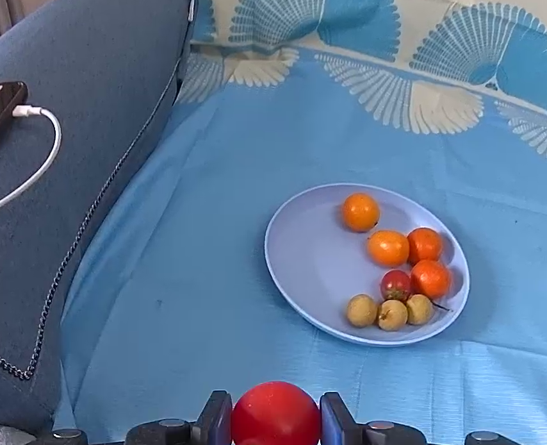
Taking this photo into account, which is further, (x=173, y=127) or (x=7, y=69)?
(x=173, y=127)

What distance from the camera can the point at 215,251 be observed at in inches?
17.72

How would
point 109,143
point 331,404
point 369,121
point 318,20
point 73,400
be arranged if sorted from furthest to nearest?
point 318,20
point 369,121
point 109,143
point 73,400
point 331,404

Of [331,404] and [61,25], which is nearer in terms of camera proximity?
[331,404]

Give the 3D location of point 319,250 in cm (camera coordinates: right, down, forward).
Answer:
(4.4, 2.6, 45.5)

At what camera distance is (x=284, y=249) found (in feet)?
1.448

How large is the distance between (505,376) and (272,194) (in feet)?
0.978

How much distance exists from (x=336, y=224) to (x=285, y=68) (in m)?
0.305

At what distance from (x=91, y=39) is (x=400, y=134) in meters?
0.398

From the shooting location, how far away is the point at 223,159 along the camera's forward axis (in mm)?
542

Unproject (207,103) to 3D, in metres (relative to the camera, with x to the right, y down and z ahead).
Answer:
(-0.087, -0.158, 0.613)

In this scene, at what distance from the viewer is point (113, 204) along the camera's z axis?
47.0 centimetres

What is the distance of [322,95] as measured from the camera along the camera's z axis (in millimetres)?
641

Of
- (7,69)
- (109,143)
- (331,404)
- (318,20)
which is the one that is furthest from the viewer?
(318,20)

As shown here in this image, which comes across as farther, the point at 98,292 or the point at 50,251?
the point at 98,292

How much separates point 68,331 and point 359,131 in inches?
16.53

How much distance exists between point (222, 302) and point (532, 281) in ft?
1.069

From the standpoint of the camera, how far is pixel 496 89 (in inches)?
27.75

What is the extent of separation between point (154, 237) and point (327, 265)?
0.168m

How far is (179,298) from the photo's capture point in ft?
1.336

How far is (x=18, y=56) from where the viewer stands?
396 mm

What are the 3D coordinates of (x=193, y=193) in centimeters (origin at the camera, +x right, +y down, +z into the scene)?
(-8.4, -3.1, 50.1)

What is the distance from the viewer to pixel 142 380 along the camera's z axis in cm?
34.9
